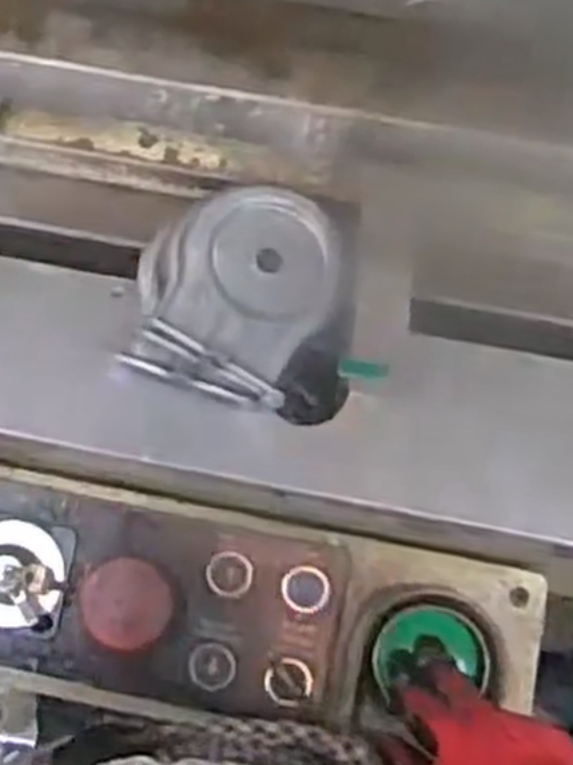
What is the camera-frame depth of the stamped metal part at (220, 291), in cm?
65.2
